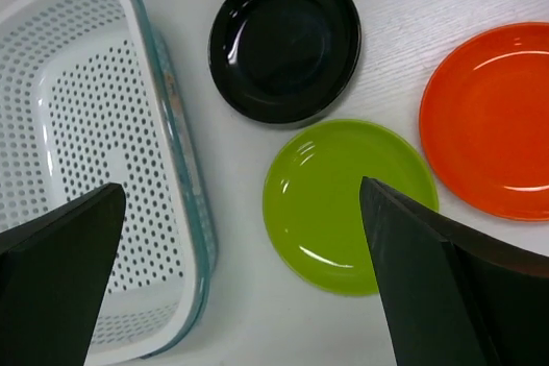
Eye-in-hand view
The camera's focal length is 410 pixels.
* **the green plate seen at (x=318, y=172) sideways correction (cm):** right by 6.2
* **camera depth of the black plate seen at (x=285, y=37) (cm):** 39.7
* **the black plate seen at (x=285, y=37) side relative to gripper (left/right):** right
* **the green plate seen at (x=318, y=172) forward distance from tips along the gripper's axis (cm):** 13.5
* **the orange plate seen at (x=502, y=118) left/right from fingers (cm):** right by 20.1
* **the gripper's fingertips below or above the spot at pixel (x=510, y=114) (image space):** below
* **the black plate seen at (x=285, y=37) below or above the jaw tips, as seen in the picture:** above
